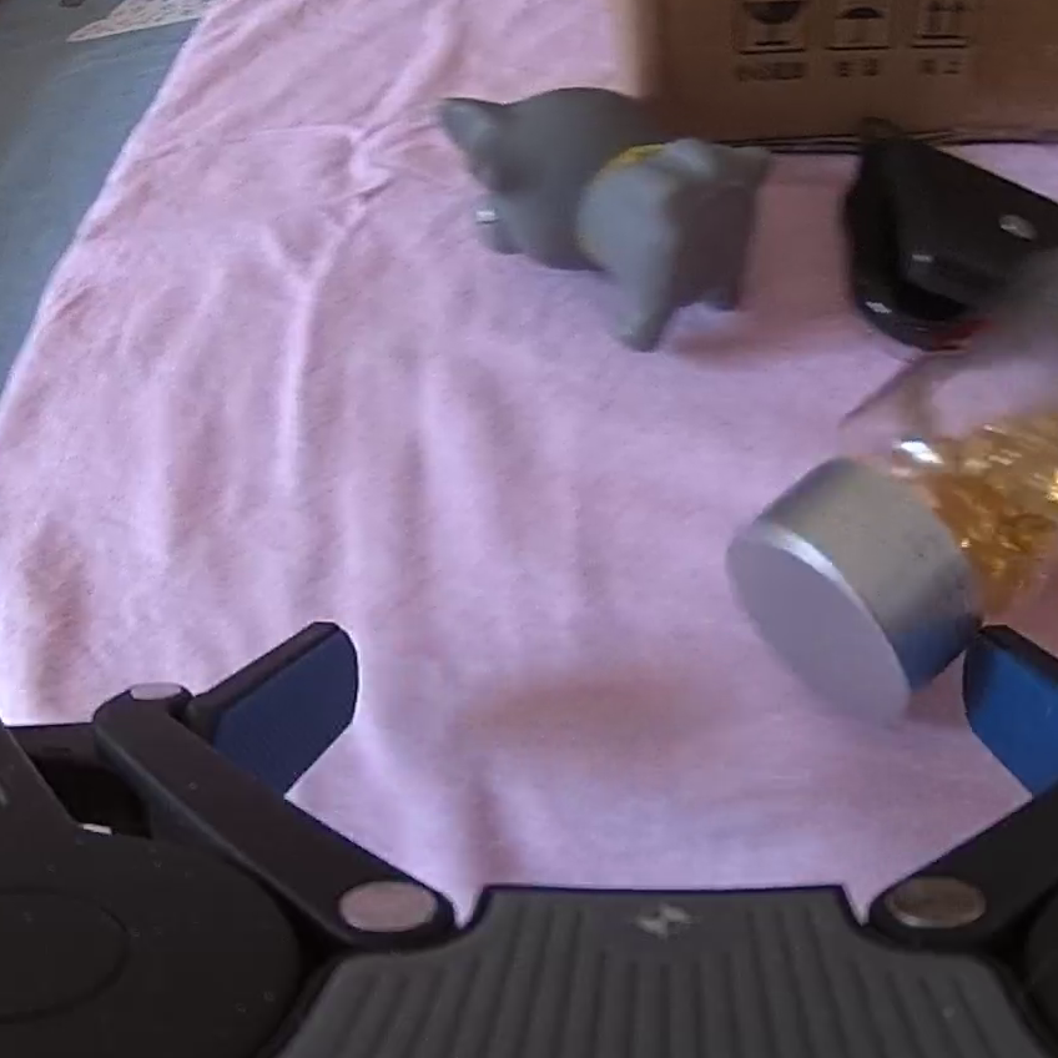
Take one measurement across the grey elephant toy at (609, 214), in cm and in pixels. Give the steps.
Actual size ≈ 6.7 cm
Opposite edges: (464, 156), (742, 267)
Apparent size = √((742 - 464)² + (267 - 156)²) = 299 px
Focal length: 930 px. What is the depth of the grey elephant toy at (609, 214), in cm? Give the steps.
Distance from the camera = focal length · actual size / apparent size = 930 · 6.7 / 299 = 20.8 cm
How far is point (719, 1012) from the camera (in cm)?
4.9
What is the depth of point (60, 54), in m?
0.522
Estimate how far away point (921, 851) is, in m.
0.136
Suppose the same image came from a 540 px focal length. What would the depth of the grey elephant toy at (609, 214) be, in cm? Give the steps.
Distance from the camera = focal length · actual size / apparent size = 540 · 6.7 / 299 = 12.1 cm
